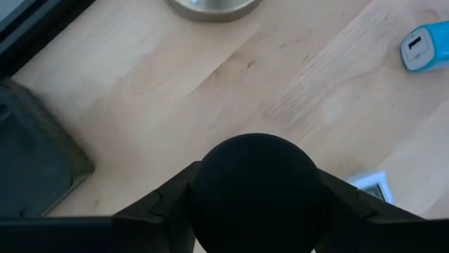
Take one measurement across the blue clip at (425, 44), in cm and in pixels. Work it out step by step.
Actual size: about 3.1 cm
Edges: (422, 24), (429, 69)
Apparent size = sqrt((429 - 422)^2 + (69 - 24)^2) = 46 px
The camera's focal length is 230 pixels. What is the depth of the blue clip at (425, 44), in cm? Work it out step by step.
Depth = focal length * actual size / apparent size = 230 * 3.1 / 46 = 15.5 cm
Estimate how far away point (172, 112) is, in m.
0.176
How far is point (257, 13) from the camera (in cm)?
18.1
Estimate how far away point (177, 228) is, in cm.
6.7
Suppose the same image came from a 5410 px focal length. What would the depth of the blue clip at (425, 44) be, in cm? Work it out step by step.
Depth = focal length * actual size / apparent size = 5410 * 3.1 / 46 = 364.6 cm
